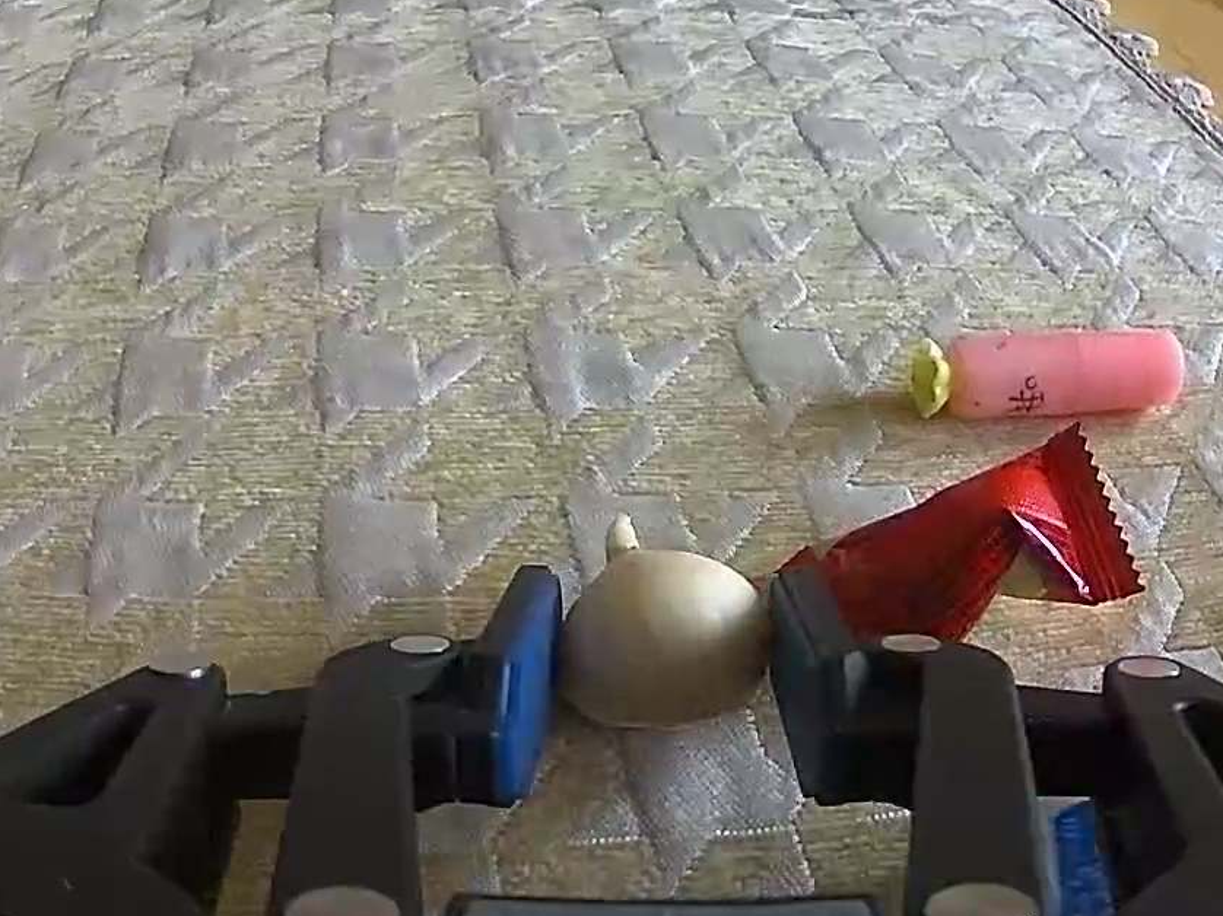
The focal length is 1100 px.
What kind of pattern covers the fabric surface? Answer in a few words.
Large grey houndstooth-like shapes
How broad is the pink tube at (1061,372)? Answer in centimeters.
about 1.8 centimeters
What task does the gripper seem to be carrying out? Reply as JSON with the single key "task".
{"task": "grasping a rounded, cream-coloured object with a small pointed tip between its jaws, apparently to pick it up"}
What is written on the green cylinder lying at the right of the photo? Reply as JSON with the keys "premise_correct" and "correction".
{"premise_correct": false, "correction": "The cylinder at the right is pink, with a yellow-green piece at one end; it has small dark markings on it."}
